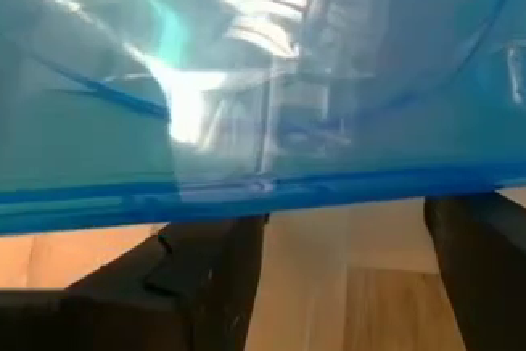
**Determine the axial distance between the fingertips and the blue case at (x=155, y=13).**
The blue case at (x=155, y=13): 0.7in.

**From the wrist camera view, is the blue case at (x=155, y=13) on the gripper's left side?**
Yep.

